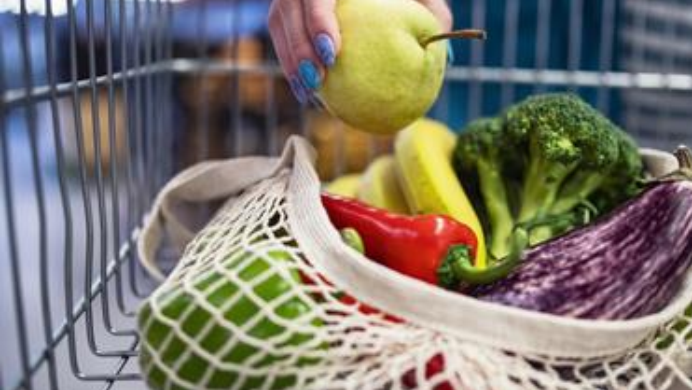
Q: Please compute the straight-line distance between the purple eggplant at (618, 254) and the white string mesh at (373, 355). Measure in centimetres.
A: 14.6 centimetres.
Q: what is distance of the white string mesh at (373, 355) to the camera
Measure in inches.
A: 26.3 inches.
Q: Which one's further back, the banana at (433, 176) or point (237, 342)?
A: The banana at (433, 176).
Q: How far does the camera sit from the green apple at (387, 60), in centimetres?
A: 78.9 centimetres.
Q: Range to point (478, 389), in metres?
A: 0.645 metres.
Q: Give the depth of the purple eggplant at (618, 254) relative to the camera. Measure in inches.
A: 28.5 inches.
